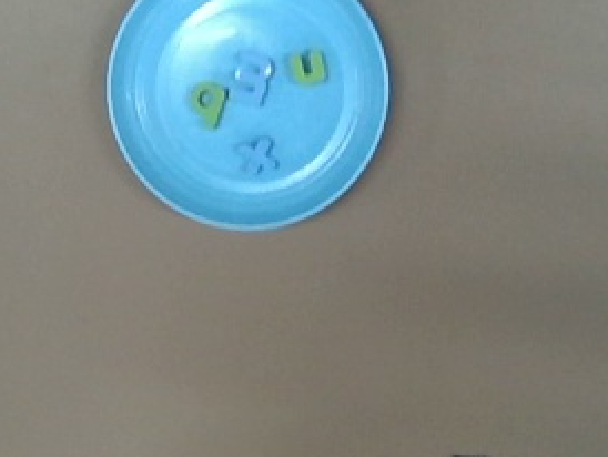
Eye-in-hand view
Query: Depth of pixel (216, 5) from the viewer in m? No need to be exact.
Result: Approx. 0.61 meters.
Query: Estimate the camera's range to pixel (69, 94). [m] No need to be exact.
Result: Approx. 0.62 meters.
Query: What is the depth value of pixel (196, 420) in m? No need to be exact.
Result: Approx. 0.68 meters.
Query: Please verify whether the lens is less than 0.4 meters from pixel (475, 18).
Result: No.
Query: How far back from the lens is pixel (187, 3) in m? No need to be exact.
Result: Approx. 0.60 meters.
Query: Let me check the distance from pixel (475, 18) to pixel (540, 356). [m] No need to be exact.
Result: Approx. 0.26 meters.
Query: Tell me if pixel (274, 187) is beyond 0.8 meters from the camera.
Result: No.
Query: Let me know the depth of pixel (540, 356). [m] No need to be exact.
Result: Approx. 0.67 meters.
